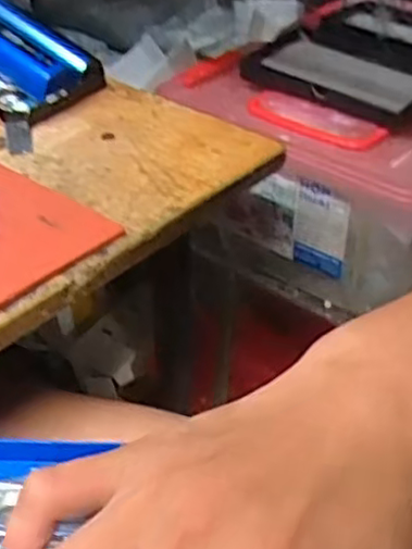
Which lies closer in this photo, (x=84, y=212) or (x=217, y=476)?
(x=217, y=476)

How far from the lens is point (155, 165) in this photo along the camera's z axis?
1.811 feet

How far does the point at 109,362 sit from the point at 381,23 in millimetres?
556

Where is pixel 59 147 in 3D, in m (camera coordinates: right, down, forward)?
(-0.112, -0.094, 0.565)

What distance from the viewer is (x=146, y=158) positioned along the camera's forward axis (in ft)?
1.83

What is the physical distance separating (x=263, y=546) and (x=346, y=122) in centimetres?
53.4

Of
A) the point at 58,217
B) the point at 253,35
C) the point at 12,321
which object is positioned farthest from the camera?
the point at 253,35

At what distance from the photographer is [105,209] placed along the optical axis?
0.50 m

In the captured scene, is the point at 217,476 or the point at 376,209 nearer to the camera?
the point at 217,476

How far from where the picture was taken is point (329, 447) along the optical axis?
219mm

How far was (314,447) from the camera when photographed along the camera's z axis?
0.716 feet

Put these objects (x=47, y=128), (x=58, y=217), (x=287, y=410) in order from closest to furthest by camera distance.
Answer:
(x=287, y=410), (x=58, y=217), (x=47, y=128)

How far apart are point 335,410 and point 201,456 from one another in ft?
0.15

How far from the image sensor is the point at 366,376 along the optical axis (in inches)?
9.52

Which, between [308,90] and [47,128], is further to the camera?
[308,90]

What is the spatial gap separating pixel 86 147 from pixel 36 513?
15.46 inches

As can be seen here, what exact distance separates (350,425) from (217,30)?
0.83 meters

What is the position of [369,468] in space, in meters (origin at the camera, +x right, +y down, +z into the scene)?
(0.050, 0.060, 0.218)

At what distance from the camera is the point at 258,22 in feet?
2.77

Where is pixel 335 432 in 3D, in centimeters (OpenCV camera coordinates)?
(4.1, 5.0, 22.4)

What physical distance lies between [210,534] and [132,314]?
883 mm

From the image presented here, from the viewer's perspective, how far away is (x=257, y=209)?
2.246ft

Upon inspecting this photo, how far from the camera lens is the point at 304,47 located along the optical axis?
0.74 metres
